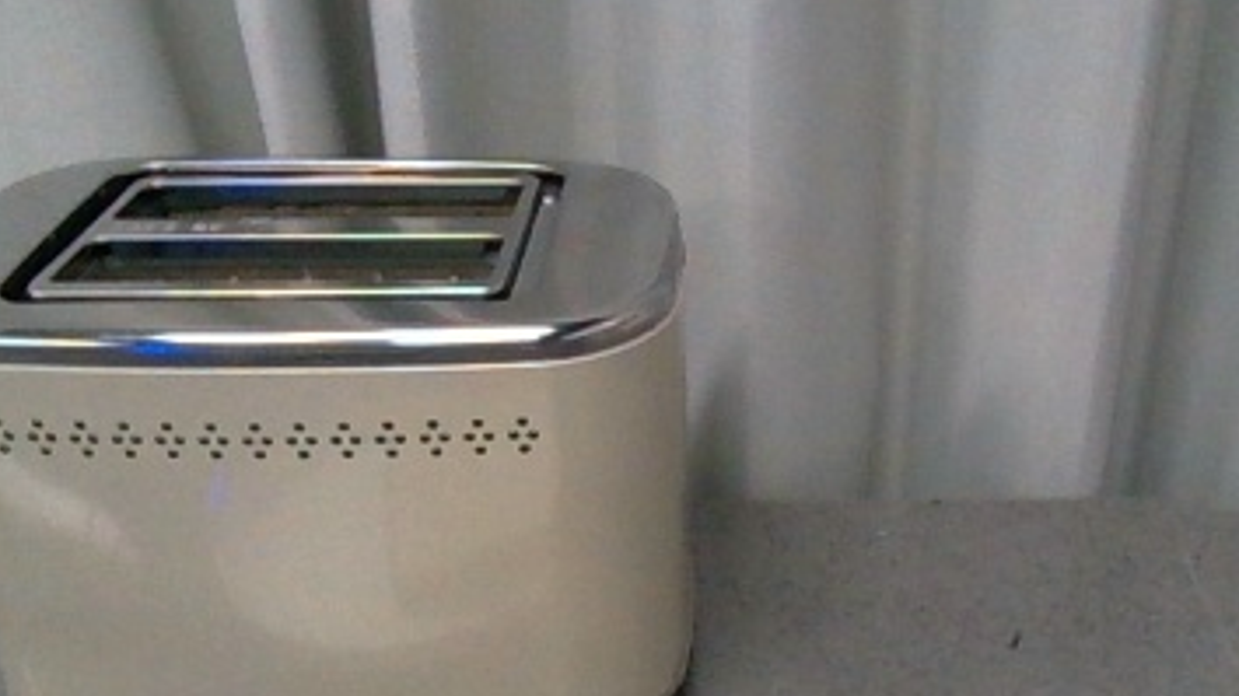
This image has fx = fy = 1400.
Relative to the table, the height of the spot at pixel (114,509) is 12.3 centimeters.
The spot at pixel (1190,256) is 11.2 centimeters above the table.
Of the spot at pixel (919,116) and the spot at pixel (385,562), the spot at pixel (385,562) is lower.
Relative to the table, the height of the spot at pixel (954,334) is 7.4 centimeters.
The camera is 35.3 centimeters above the table.
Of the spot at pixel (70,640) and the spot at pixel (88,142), the spot at pixel (70,640) is lower.
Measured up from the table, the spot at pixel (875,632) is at 0.0 centimeters.
